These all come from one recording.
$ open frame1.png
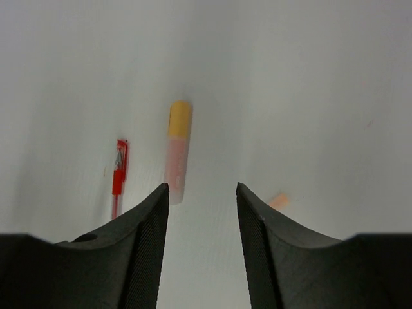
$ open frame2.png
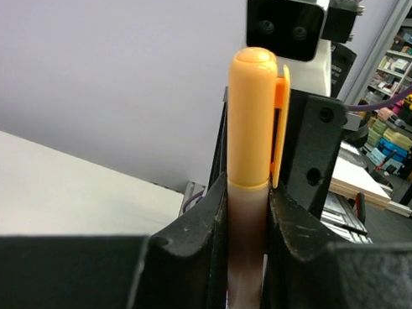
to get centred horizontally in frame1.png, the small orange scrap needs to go left.
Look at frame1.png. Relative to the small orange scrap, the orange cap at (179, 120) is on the left in the image.
